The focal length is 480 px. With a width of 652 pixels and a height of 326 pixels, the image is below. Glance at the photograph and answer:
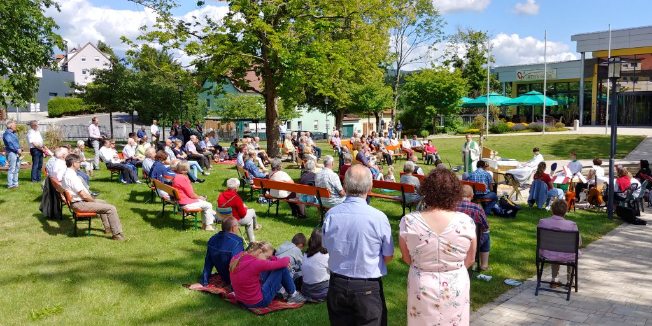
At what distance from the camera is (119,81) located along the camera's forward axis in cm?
2864

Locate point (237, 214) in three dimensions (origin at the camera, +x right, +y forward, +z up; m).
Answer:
(-1.45, 7.91, -0.84)

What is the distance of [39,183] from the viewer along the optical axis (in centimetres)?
1234

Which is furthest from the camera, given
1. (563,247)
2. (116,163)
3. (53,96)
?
(53,96)

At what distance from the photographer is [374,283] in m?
3.38

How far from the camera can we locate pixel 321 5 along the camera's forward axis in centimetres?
1636

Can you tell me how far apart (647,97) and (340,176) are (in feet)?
117

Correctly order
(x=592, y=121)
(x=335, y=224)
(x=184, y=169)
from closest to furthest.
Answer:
(x=335, y=224) → (x=184, y=169) → (x=592, y=121)

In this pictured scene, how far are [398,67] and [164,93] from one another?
22.1 metres

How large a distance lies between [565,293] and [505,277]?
884 millimetres

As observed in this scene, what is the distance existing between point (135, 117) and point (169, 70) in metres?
43.7

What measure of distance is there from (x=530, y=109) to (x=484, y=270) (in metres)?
41.6

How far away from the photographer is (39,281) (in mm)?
6094

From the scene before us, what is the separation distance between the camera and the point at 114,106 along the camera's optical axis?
96.3 feet

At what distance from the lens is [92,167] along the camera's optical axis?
47.3ft

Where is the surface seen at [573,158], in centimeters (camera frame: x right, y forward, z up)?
(677, 1326, 11)

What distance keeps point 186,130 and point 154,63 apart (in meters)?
2.92

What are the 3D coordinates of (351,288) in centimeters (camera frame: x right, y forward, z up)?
(18, 333, -86)

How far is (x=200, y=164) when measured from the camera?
52.0 feet

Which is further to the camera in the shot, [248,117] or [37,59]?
[248,117]

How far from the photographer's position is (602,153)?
24.2 metres

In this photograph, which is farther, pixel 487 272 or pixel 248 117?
pixel 248 117

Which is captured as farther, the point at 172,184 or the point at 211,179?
the point at 211,179
